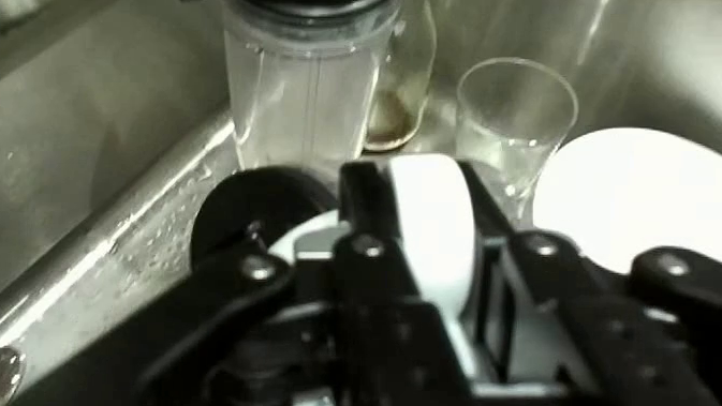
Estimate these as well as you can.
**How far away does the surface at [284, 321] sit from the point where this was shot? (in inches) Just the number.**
4.8

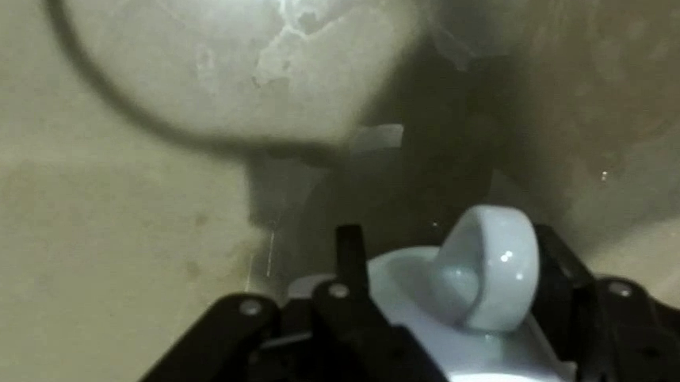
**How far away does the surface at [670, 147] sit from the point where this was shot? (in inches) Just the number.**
7.3

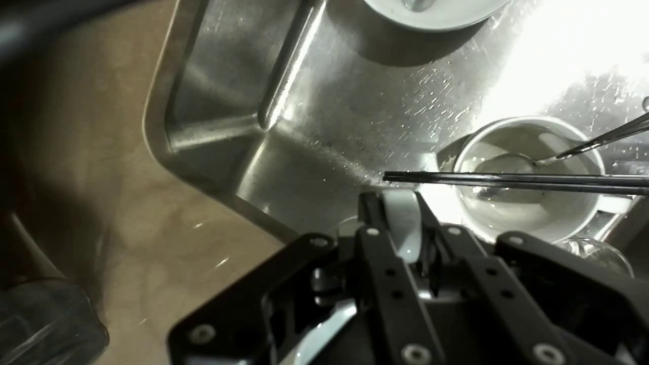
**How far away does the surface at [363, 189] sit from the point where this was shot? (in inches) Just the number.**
16.0

